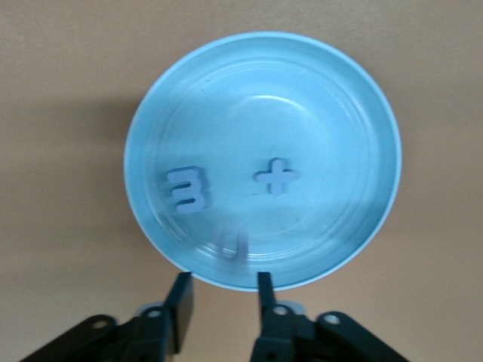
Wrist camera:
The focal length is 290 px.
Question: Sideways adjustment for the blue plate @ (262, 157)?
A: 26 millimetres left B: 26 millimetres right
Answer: B: 26 millimetres right

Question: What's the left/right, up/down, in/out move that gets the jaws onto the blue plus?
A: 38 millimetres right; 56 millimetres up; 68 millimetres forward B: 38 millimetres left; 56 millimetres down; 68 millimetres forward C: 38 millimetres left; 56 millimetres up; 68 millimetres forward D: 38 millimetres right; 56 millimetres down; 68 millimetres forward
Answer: A: 38 millimetres right; 56 millimetres up; 68 millimetres forward

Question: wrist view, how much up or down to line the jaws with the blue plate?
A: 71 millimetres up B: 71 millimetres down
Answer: A: 71 millimetres up

